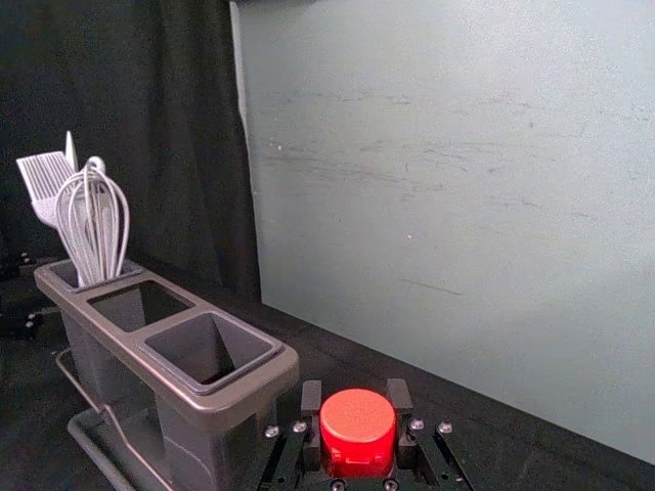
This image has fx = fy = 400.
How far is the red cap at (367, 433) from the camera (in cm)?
12.5
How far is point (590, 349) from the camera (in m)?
0.616
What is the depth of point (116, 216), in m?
0.270
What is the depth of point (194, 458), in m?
0.208
